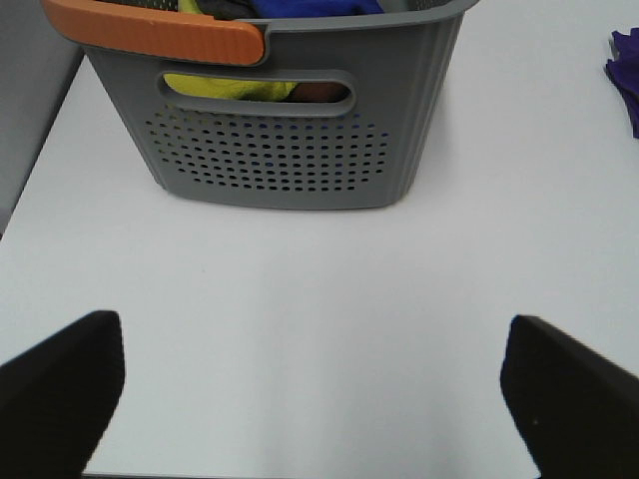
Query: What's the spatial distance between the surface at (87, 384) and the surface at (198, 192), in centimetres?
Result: 36.0
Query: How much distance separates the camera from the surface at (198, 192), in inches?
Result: 17.8
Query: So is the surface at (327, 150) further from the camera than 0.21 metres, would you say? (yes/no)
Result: yes
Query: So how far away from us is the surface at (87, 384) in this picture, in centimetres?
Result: 10.2
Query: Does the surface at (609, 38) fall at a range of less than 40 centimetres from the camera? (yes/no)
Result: no
